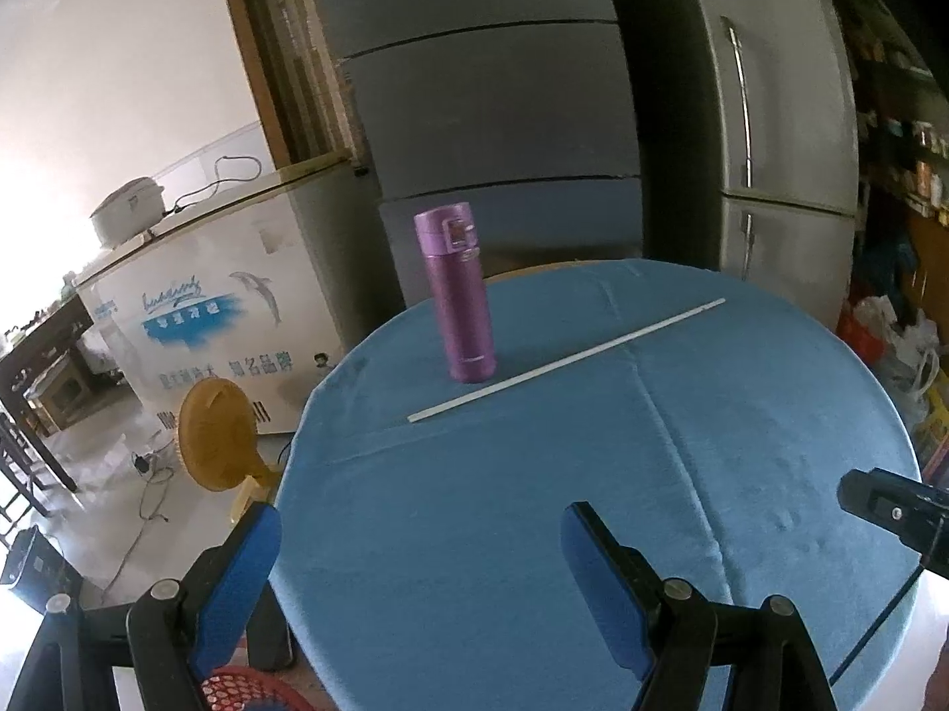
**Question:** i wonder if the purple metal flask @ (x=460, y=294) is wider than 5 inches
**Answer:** no

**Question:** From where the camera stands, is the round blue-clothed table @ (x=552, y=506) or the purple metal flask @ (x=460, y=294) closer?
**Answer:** The closer one is the round blue-clothed table.

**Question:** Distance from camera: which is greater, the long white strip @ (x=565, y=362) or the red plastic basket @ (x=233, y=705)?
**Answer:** My answer is the long white strip.

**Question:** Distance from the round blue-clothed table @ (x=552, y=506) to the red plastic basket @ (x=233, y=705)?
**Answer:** That's roughly 41.4 centimeters.

